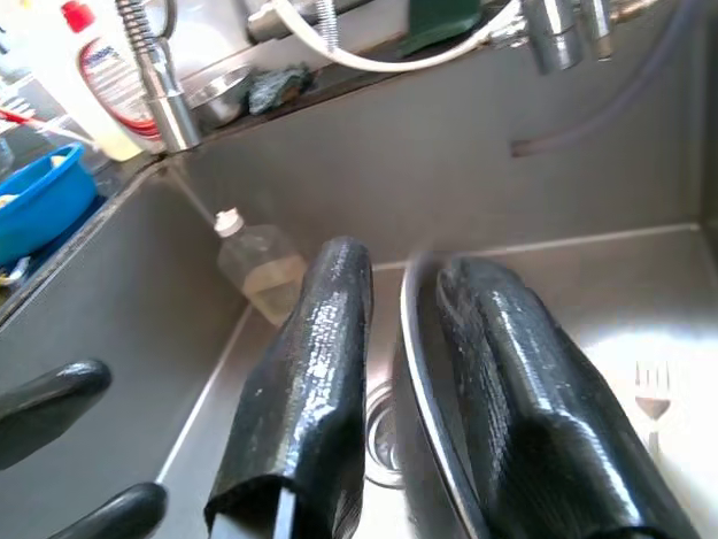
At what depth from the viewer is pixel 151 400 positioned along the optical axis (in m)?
0.483

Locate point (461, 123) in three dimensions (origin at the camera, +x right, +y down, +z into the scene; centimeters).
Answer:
(9.2, -13.1, 40.8)

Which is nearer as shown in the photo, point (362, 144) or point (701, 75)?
point (701, 75)

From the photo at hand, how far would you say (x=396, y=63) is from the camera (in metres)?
0.371

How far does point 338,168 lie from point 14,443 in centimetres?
36.6

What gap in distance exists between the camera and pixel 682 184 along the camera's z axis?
392 mm

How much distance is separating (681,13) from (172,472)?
593mm

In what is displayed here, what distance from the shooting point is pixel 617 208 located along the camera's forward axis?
42.9cm

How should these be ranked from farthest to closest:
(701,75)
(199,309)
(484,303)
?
(199,309) → (701,75) → (484,303)

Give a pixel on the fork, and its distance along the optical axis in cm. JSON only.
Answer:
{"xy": [647, 390], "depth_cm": 34.6}

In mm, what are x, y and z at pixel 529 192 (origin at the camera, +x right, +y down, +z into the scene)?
(165, -74, 441)

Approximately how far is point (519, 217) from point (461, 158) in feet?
0.300

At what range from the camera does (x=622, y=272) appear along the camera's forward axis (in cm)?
42.4

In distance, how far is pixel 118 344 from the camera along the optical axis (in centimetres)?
46.3

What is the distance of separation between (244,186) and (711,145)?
44.3 cm

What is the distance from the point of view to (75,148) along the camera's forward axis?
0.474 m

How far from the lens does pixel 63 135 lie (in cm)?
57.6

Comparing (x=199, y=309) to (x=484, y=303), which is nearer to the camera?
(x=484, y=303)
